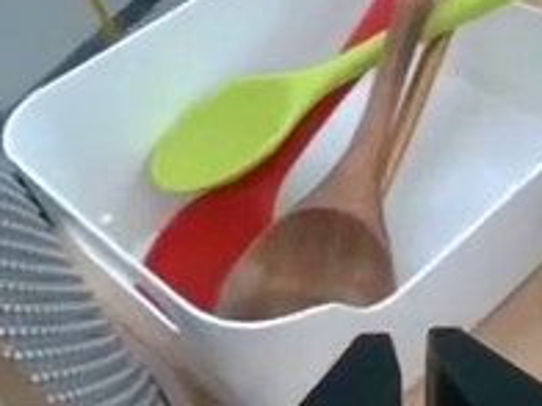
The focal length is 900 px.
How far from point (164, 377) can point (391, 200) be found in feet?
0.386

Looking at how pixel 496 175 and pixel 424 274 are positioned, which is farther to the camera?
pixel 496 175

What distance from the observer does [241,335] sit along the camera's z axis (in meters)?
0.221

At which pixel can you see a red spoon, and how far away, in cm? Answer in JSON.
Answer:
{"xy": [203, 238], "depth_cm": 31.6}

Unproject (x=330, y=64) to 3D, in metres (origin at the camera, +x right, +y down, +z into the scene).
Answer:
(0.021, -0.049, 0.316)

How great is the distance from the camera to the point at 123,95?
322 millimetres

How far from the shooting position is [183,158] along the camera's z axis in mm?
328

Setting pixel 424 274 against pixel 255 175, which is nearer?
pixel 424 274

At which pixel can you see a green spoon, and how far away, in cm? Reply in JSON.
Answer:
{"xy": [363, 59], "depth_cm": 31.0}

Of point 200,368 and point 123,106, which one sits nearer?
point 200,368

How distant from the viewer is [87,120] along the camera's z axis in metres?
0.316

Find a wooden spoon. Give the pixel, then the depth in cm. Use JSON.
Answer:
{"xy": [349, 225], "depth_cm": 28.7}

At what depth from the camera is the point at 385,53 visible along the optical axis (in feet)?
0.984

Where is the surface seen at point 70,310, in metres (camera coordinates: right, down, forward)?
(-0.044, 0.024, 0.201)

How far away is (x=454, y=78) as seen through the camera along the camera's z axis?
1.259 feet

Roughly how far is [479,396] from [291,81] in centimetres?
24.6

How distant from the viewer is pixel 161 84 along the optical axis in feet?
1.080

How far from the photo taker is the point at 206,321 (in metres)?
0.221

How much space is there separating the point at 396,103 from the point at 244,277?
0.251 feet

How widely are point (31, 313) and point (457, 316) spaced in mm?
150
